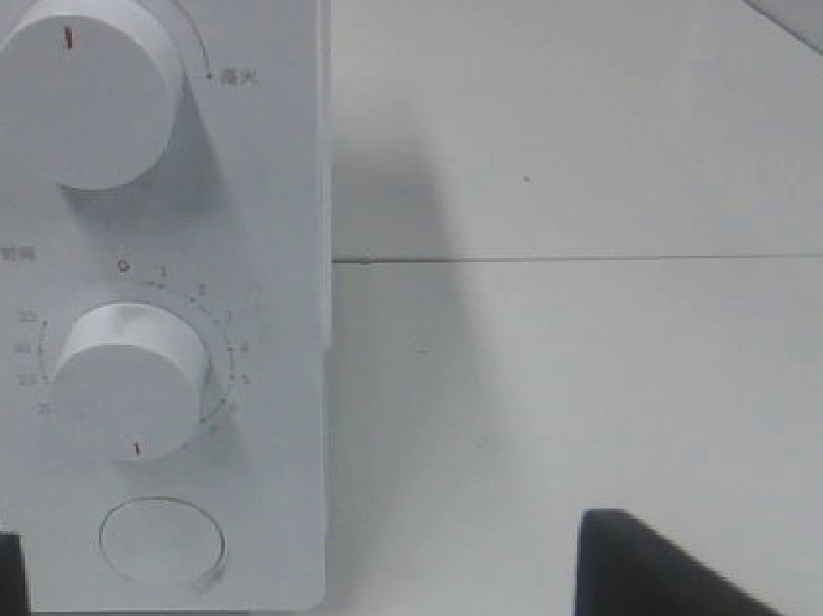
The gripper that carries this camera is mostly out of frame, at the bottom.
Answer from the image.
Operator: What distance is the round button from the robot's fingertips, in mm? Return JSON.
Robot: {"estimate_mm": 164}
